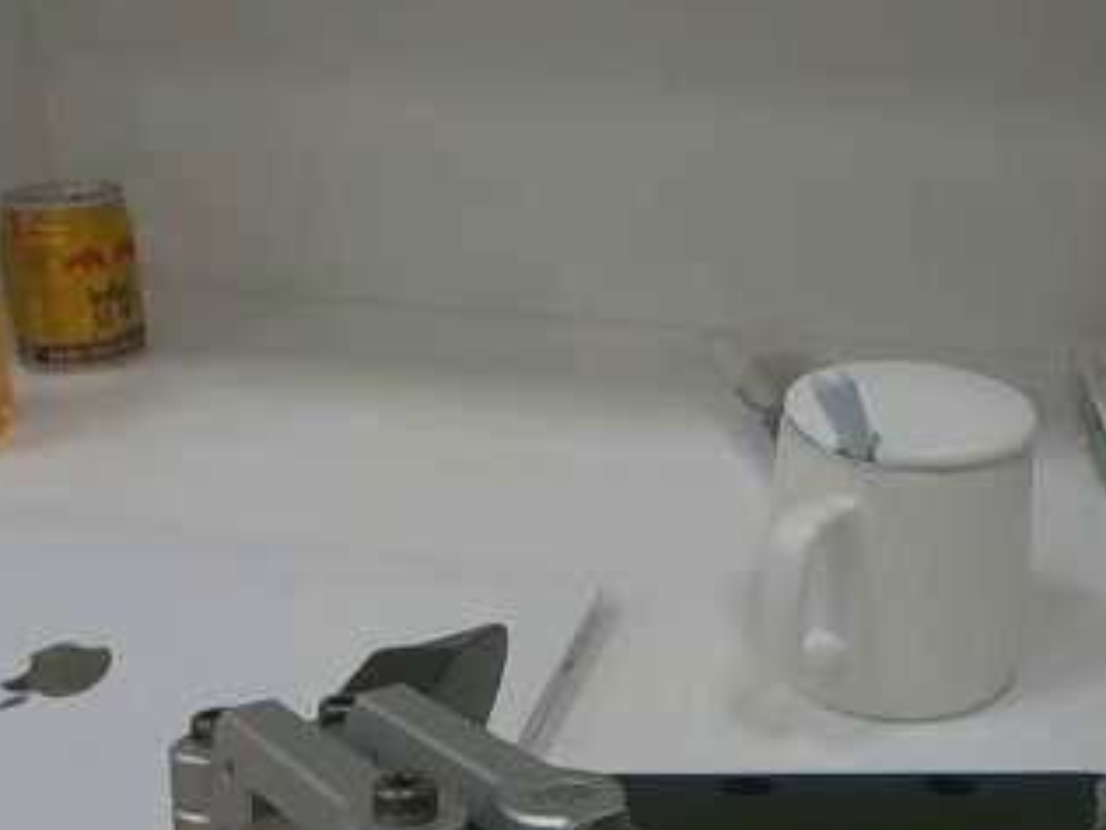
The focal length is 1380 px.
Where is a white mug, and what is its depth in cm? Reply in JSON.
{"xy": [894, 537], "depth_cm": 43.3}
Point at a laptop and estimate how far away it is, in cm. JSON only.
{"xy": [43, 667], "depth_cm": 44.8}
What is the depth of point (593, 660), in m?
0.484
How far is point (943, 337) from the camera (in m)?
0.795
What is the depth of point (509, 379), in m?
0.731
